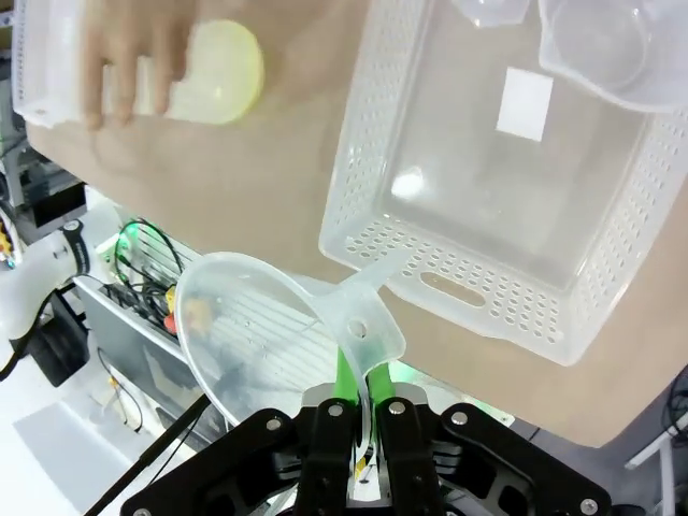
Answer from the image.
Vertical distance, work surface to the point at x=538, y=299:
2.0 centimeters.
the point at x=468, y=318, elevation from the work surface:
7.6 centimeters.
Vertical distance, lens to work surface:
31.1 centimeters.
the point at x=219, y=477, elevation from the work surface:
28.2 centimeters.
